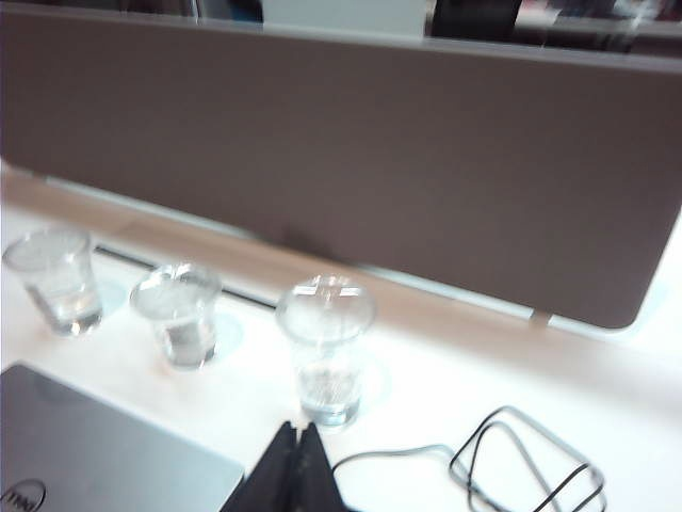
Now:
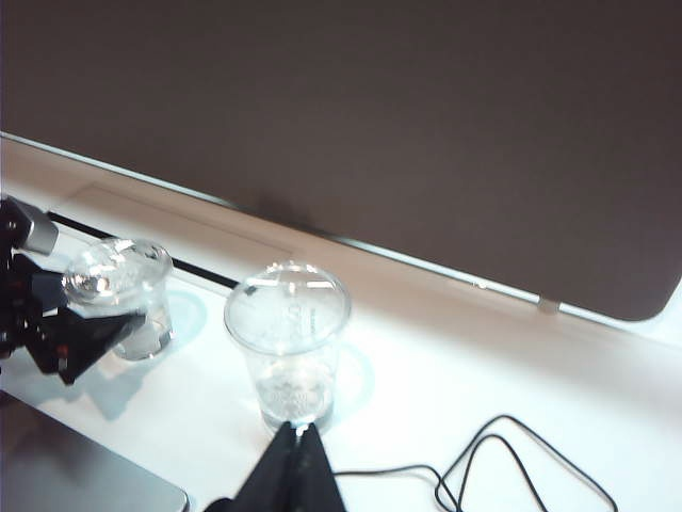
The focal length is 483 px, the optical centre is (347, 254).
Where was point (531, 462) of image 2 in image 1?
[530, 444]
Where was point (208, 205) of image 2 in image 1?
[239, 240]
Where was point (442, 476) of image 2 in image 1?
[456, 453]
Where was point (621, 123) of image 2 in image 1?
[587, 162]
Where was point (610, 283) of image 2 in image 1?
[590, 296]
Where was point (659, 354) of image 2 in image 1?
[637, 358]
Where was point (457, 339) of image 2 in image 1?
[463, 348]
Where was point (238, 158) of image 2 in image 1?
[269, 198]
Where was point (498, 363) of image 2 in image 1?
[498, 366]
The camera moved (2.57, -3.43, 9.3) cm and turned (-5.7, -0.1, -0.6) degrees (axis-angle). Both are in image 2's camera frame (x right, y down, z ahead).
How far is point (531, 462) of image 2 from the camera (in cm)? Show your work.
In image 1: (530, 444)
Lens distortion: small
With the camera's turn undone = (530, 444) rotated by (5.7, 0.1, 0.6) degrees = (523, 392)
Shift in y = 392 - 462 = -70 px
Pixels from centre = 392 - 254 = 138 px
Depth = (focal length · move down - pixels from centre · move ahead) / shift = (483 · (-3.43) - 138 · 9.3) / (-70) = (-1656.69 - 1283.4) / (-70) = -2940.09 / (-70) = 42.0 cm
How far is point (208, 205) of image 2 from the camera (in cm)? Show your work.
In image 1: (239, 240)
Lens distortion: small
With the camera's turn undone = (239, 240) rotated by (5.7, 0.1, 0.6) degrees = (239, 190)
Shift in x = 239 - 208 = 31 px
Pixels from centre = 239 - 347 = -108 px
Depth = (focal length · move right - pixels from centre · move ahead) / shift = (483 · 2.57 - (-108) · 9.3) / 31 = (1241.31 - (-1004.4)) / 31 = 2245.71 / 31 = 72.4 cm
